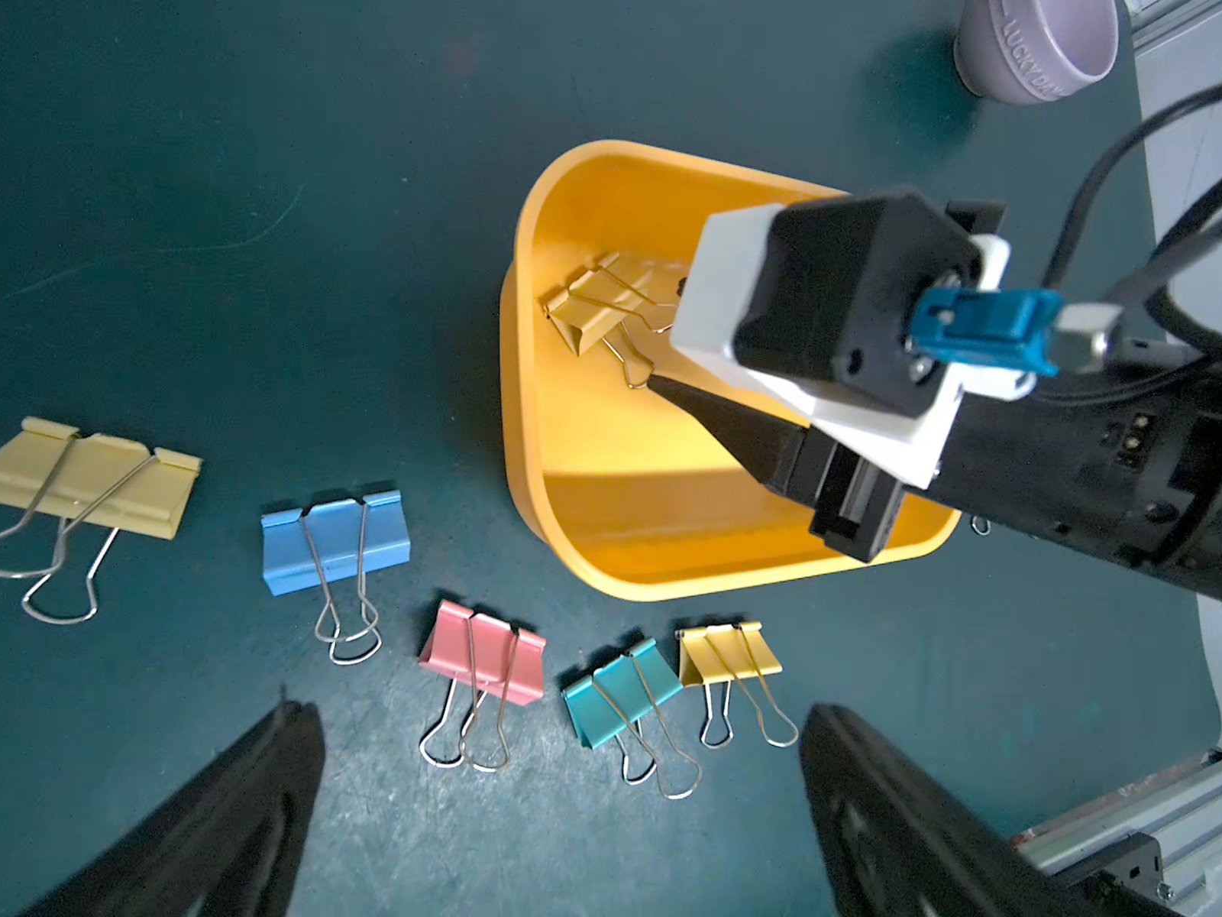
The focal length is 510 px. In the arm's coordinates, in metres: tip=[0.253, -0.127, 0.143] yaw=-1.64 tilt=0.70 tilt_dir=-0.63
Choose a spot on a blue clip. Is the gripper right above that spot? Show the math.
Blue clip: at (334, 520)
Where the gripper would land: (437, 607)
Offset right in the picture ≈ -0.041 m
Offset up in the picture ≈ 0.035 m
Picture right, in the arm's axes = (cos(yaw), sin(yaw)) = (cos(-1.64), sin(-1.64)) = (-0.069, -0.998)
Picture up, in the arm's axes = (-sin(yaw), cos(yaw)) = (0.998, -0.069)
Move = offset right * picture right + offset up * picture up = -0.041 * (-0.069, -0.998) + 0.035 * (0.998, -0.069) = (0.038, 0.039) m
New position = tip + move = (0.253, -0.127) + (0.038, 0.039) = (0.291, -0.088) m
Distance to move = sqrt(0.038^2 + 0.039^2) = 0.054 m
Lined up (within 0.02 m)? 0.054 >= 0.02, so no
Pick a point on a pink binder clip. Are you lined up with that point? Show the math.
Pink binder clip: at (486, 654)
Where the gripper would land: (437, 607)
Offset right in the picture ≈ 0.019 m
Offset up in the picture ≈ -0.019 m
Picture right, in the arm's axes = (cos(yaw), sin(yaw)) = (cos(-1.64), sin(-1.64)) = (-0.069, -0.998)
Picture up, in the arm's axes = (-sin(yaw), cos(yaw)) = (0.998, -0.069)
Move = offset right * picture right + offset up * picture up = 0.019 * (-0.069, -0.998) + (-0.019) * (0.998, -0.069) = (-0.020, -0.018) m
New position = tip + move = (0.253, -0.127) + (-0.020, -0.018) = (0.233, -0.145) m
Distance to move = sqrt((-0.020)^2 + (-0.018)^2) = 0.027 m
Lined up (within 0.02 m)? 0.027 >= 0.02, so no
